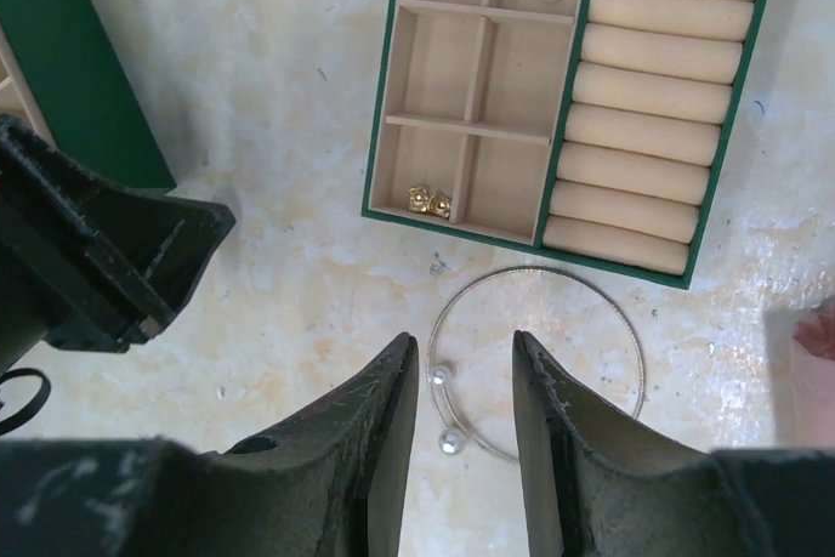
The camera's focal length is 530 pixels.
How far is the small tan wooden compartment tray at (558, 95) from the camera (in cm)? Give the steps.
Real span ≈ 15.3 cm
Opposite edges: (384, 54), (728, 132)
Apparent span = √((728 - 384)² + (132 - 54)²) = 353 px
Distance = focal length · real span / apparent span = 530 · 15.3 / 353 = 23.0 cm
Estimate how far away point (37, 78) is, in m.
0.260
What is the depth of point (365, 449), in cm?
7.7
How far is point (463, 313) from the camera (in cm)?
27.6
